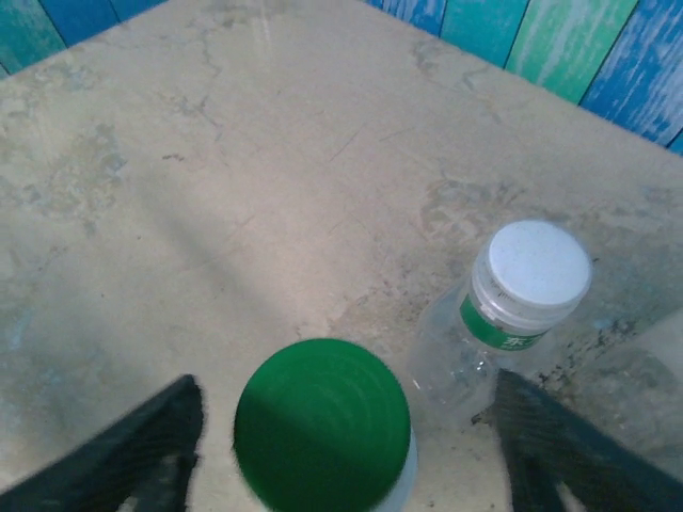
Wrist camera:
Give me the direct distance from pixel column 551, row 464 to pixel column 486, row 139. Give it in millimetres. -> 389
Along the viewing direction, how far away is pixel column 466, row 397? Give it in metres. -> 0.23
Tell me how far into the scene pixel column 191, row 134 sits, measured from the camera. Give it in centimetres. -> 43
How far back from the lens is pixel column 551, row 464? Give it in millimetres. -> 70
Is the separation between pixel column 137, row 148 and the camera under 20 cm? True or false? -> false
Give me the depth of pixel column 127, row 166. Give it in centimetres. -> 41
